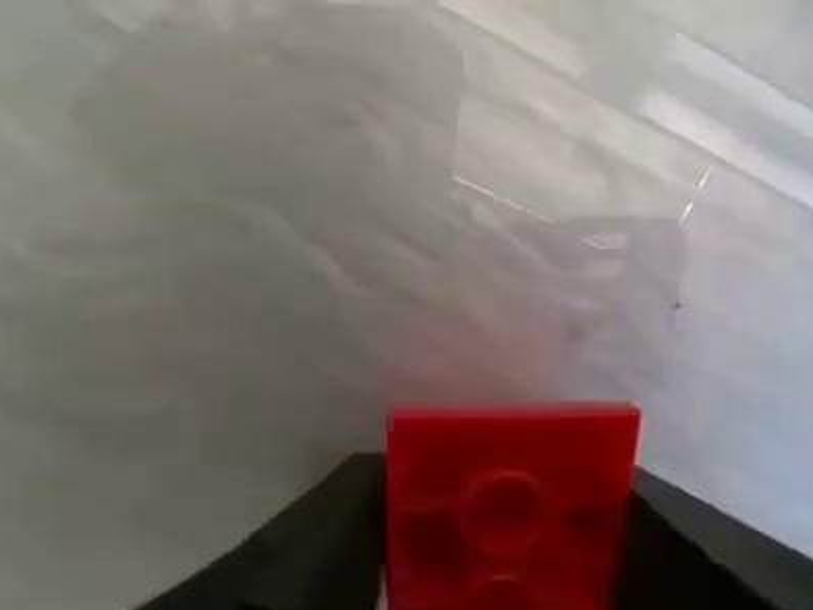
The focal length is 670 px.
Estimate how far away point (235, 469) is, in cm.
10.6
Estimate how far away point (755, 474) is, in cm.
11.8
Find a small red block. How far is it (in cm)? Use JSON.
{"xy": [509, 544], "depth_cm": 8.8}
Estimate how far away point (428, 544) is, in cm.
8.8
